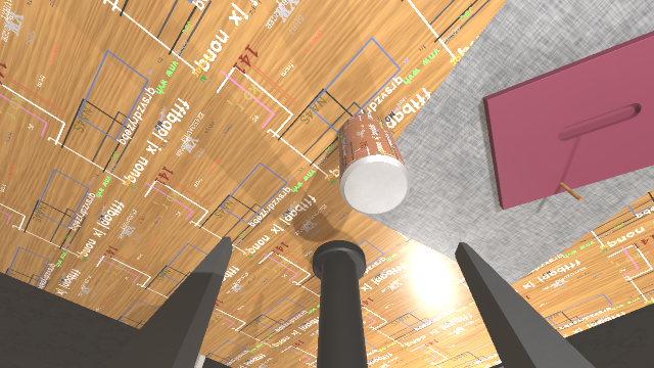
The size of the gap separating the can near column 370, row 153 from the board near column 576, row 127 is 11.4 cm.
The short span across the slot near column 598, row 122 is 2.0 cm.
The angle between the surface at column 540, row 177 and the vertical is 90 degrees.
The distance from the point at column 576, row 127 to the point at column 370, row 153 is 28.7 cm.
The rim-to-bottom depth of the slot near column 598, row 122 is 0.5 cm.
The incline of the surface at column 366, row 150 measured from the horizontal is 90 degrees.
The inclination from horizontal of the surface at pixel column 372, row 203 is 0 degrees.
